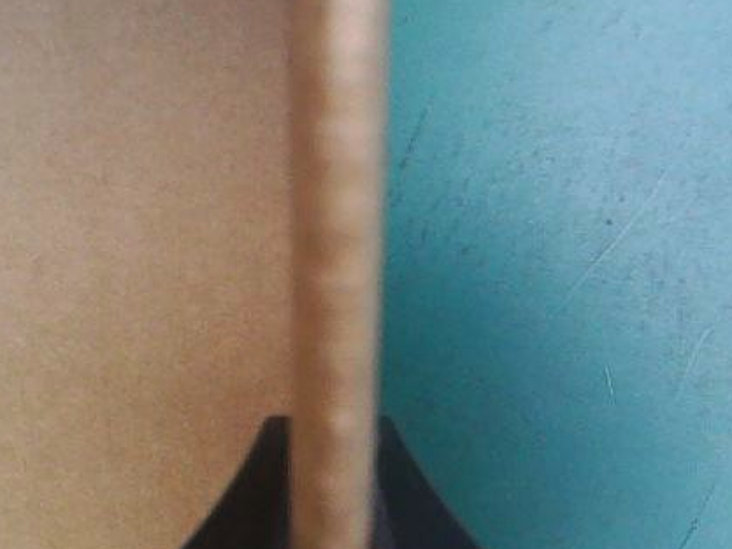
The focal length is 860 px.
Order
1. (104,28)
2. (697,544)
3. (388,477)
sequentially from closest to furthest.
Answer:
(388,477)
(104,28)
(697,544)

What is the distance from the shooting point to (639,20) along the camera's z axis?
319 mm

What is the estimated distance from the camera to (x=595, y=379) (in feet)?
1.021

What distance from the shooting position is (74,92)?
0.164m

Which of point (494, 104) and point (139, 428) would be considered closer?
point (139, 428)

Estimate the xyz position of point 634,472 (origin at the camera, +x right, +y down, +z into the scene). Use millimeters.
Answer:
(91, 68, 305)

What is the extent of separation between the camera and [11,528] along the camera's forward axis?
0.617 ft

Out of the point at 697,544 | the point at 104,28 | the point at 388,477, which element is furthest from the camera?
the point at 697,544

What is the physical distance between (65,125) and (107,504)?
0.264 feet

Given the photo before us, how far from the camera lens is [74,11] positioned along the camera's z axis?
16.2 centimetres

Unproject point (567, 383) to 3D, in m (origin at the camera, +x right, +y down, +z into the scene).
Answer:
(0.071, 0.038, 0.313)

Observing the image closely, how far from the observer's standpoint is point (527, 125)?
0.325 m

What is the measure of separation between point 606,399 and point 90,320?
19.7 cm

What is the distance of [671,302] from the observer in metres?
0.308

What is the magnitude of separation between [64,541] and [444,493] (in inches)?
6.47

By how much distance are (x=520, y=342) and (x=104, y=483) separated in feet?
0.577

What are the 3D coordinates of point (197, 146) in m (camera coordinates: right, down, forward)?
(-0.032, -0.025, 0.164)

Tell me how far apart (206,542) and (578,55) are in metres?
0.277

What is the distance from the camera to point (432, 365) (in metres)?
0.325

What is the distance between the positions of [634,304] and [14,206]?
0.710 ft

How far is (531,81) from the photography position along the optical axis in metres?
0.326

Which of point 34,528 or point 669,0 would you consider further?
point 669,0
